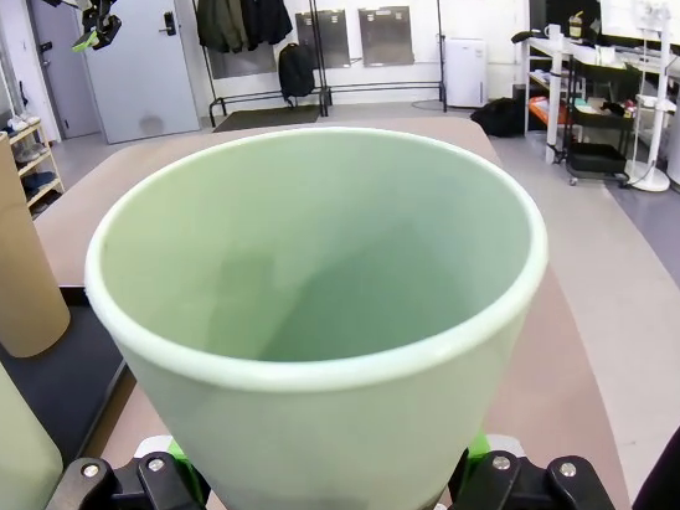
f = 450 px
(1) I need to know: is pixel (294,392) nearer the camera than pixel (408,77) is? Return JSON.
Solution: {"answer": true}
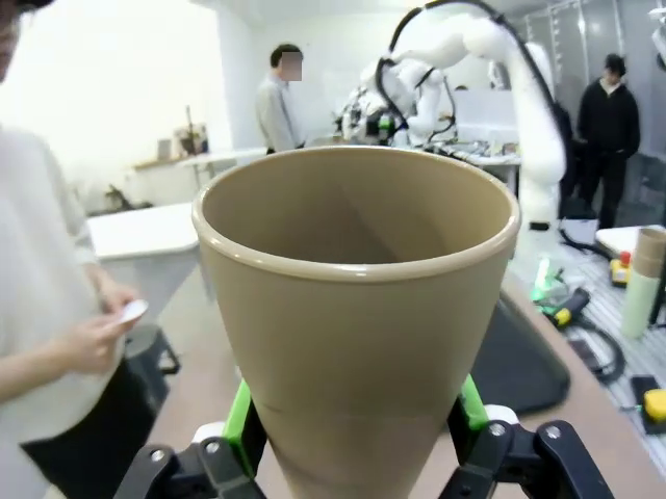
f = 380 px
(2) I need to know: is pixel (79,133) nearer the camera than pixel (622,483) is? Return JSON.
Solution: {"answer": false}
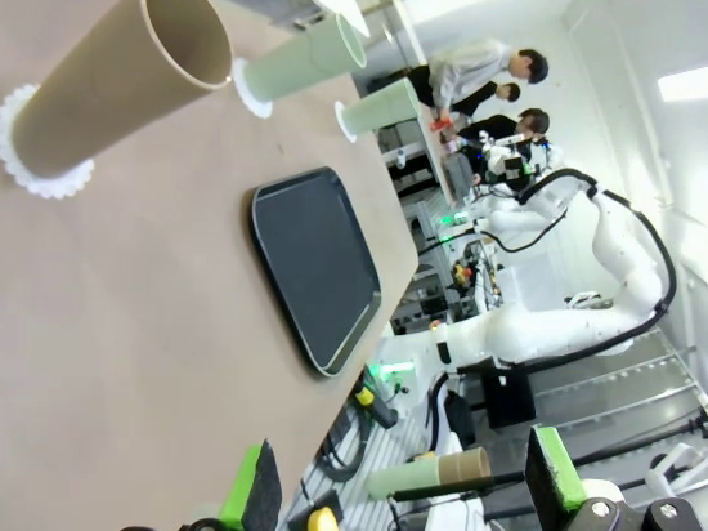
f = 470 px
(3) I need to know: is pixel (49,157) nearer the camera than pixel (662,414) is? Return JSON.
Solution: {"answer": true}
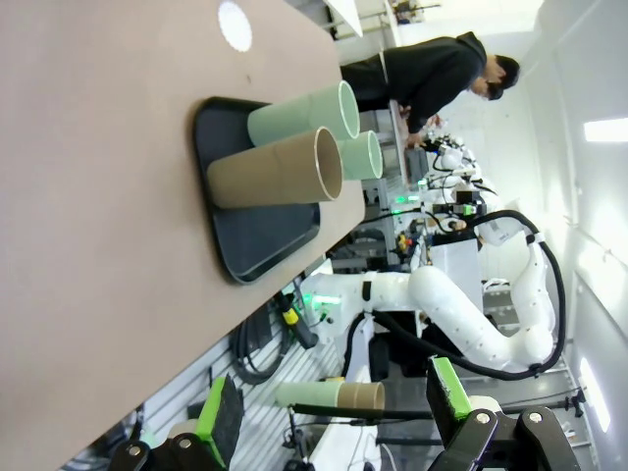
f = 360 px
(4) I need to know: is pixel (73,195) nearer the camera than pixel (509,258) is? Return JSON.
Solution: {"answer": true}
